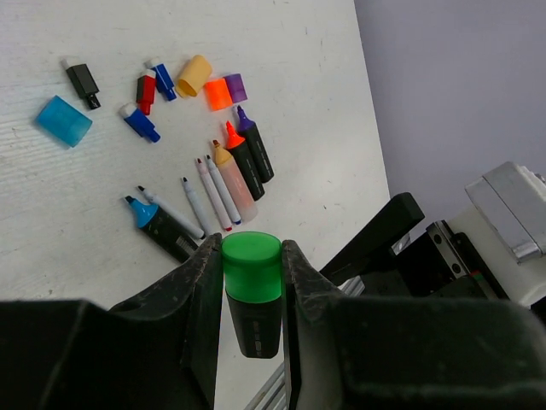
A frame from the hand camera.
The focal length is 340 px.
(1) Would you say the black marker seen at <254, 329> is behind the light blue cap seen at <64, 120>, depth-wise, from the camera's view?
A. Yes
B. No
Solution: B
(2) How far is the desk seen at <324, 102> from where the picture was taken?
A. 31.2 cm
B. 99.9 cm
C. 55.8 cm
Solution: C
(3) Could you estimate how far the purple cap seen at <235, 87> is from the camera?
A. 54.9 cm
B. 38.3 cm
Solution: B
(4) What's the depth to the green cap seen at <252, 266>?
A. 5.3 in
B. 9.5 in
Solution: A
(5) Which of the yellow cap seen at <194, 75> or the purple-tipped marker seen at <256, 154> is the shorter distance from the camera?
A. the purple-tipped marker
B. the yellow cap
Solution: B
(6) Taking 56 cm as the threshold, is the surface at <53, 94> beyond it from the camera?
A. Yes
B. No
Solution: B
